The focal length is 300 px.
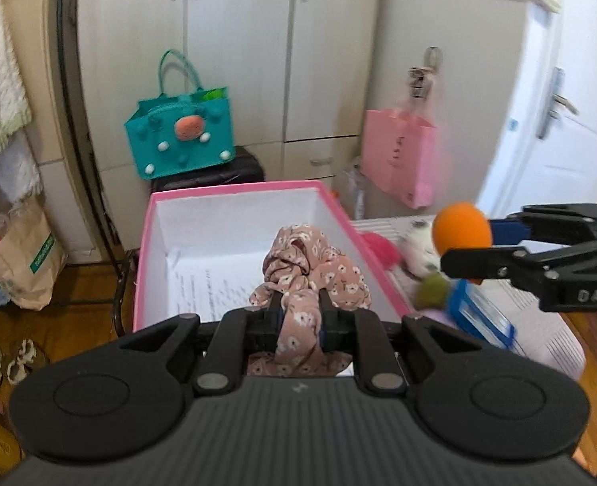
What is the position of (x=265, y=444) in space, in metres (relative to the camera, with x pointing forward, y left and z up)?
(0.043, 0.006, -0.035)

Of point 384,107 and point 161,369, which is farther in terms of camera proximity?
point 384,107

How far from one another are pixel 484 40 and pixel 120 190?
49.34 inches

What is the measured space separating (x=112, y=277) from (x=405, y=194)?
1221 mm

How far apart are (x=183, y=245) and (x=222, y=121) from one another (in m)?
0.530

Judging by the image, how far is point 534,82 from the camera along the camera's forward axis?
1.601ft

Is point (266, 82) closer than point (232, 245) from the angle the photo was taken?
No

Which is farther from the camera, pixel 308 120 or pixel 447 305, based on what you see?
pixel 308 120

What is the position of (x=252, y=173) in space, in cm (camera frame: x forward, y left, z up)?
(89.4, 14.3, 21.3)

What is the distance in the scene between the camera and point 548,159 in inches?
26.40

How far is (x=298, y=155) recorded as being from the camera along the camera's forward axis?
1.167 meters

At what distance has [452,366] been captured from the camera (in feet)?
0.204

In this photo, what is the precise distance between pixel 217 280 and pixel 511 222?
32.1 centimetres

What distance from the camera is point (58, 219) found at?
97.1 cm

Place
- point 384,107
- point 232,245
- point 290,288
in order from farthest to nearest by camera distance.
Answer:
point 384,107, point 232,245, point 290,288

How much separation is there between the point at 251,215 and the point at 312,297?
0.250 m

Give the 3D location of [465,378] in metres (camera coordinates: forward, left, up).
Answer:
(0.056, -0.039, -0.032)

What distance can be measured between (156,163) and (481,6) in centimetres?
101.9

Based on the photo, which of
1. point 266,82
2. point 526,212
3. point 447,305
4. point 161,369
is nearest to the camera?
point 161,369

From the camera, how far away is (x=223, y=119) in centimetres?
76.0

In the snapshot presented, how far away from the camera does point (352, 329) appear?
103mm

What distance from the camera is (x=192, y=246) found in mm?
367

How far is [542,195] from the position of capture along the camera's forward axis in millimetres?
769
